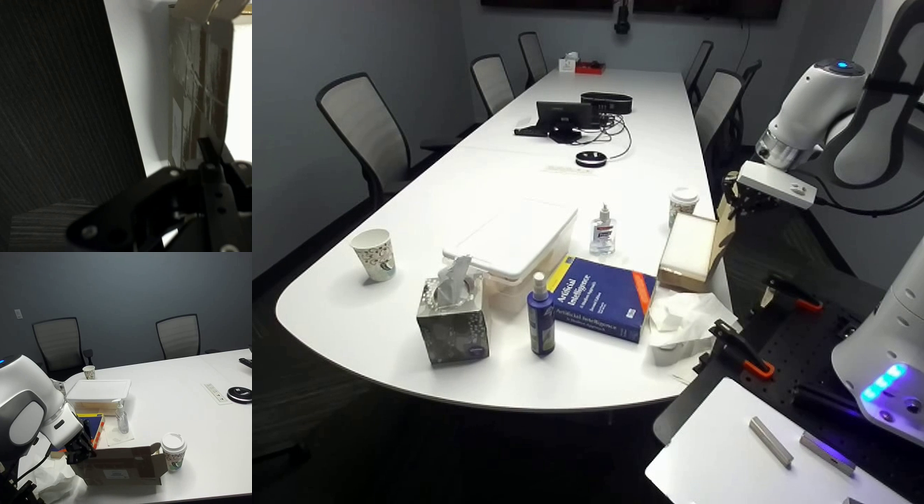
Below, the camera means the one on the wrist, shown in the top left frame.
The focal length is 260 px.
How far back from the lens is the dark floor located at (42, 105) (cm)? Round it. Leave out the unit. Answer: 126
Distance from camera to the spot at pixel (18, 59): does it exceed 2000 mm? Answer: no
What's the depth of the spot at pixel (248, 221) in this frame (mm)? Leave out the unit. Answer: 87
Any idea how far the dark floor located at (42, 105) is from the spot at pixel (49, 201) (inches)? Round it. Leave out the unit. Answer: 26
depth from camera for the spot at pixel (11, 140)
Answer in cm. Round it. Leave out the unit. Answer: 136
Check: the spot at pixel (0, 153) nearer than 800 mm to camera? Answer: no
